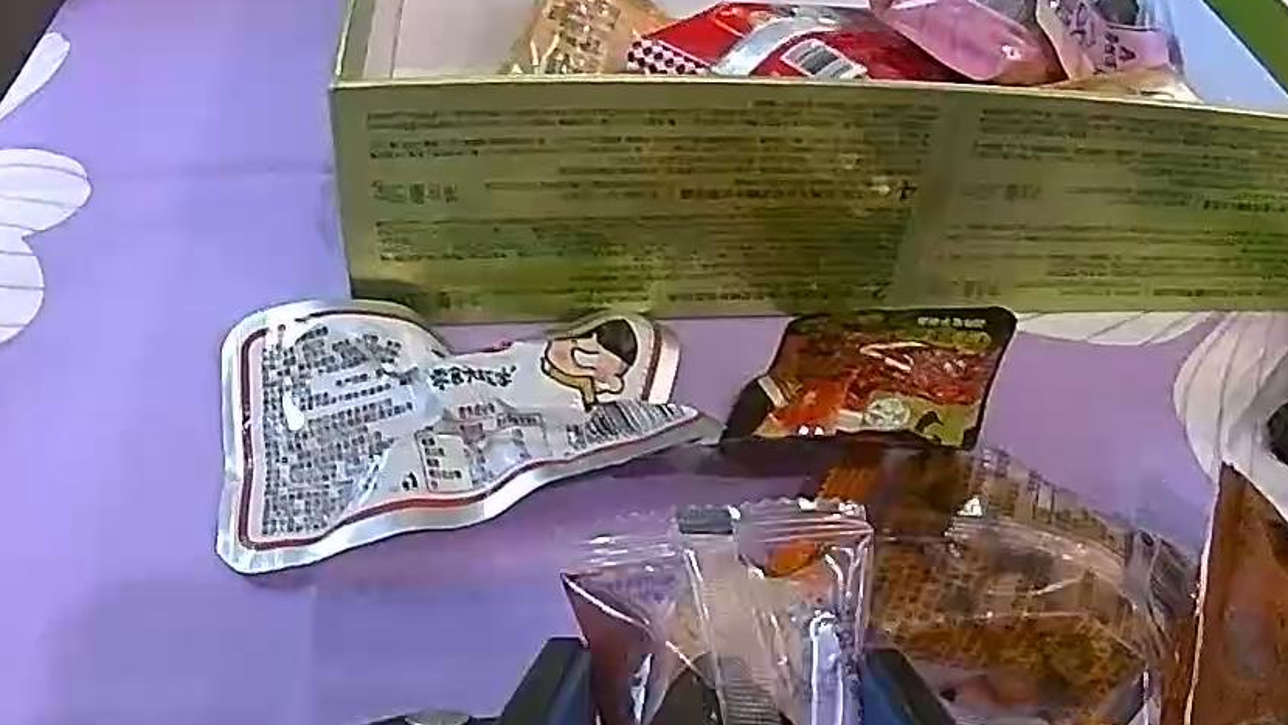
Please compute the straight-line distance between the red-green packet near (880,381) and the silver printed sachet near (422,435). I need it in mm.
They're about 100 millimetres apart.

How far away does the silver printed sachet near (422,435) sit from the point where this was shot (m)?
Looks like 0.24 metres.

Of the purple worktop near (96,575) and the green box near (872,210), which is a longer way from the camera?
Probably the green box.

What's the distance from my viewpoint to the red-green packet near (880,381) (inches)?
Its depth is about 10 inches.

